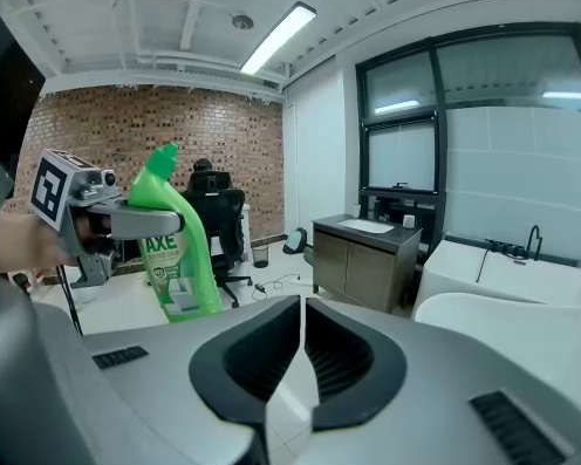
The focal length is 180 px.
[INFO] pixel column 305, row 280 distance from lens: 1.9 m
[INFO] distance from pixel column 376, row 264 to pixel column 239, row 227: 1.1 m
[INFO] pixel column 430, row 171–pixel column 305, row 280 distance: 1.7 m
